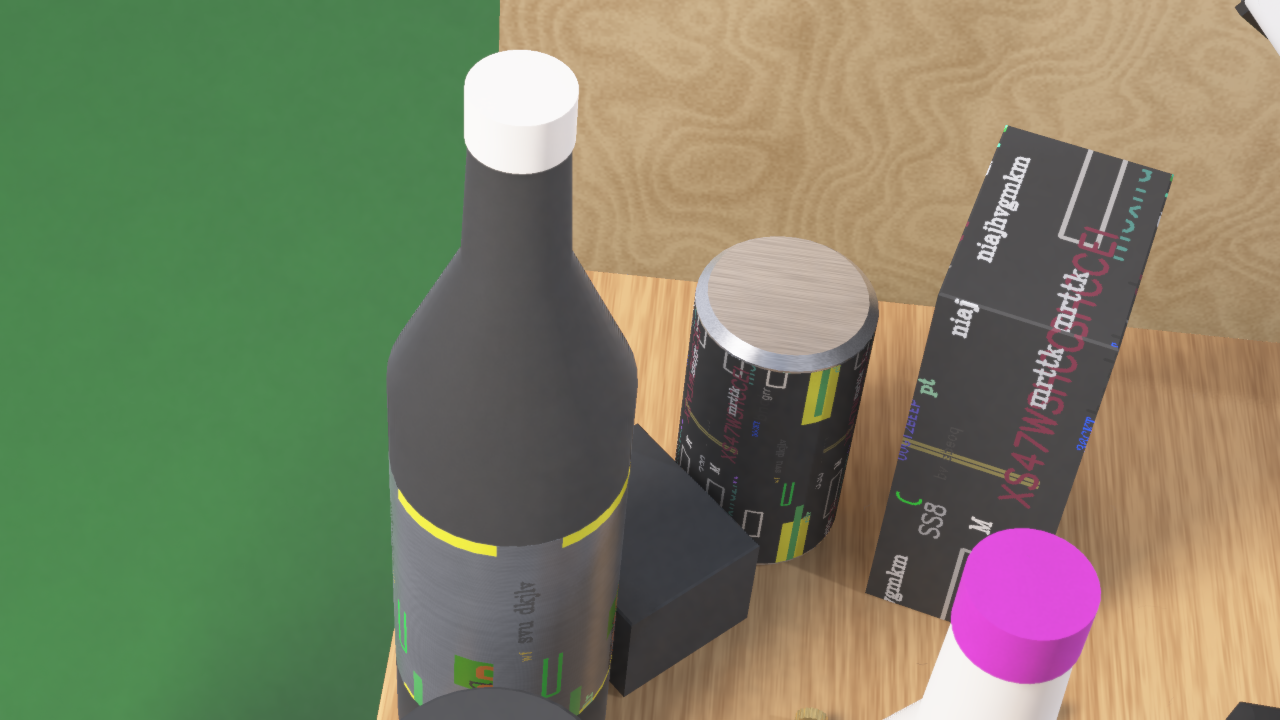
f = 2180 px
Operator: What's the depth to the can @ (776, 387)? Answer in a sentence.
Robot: The camera is 76.3 cm from the can @ (776, 387).
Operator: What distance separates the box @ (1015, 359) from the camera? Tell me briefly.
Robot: Approximately 72.2 cm.
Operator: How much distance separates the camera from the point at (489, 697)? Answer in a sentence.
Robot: I'd estimate 66.9 cm.
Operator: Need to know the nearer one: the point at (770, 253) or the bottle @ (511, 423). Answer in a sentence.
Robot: The bottle @ (511, 423) is in front.
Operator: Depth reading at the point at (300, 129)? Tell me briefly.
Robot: Roughly 200.1 cm.
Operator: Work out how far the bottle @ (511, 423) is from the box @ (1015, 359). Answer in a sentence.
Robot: I get 18.9 cm.
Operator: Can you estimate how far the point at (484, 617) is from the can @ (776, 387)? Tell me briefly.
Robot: Close to 14.2 cm.
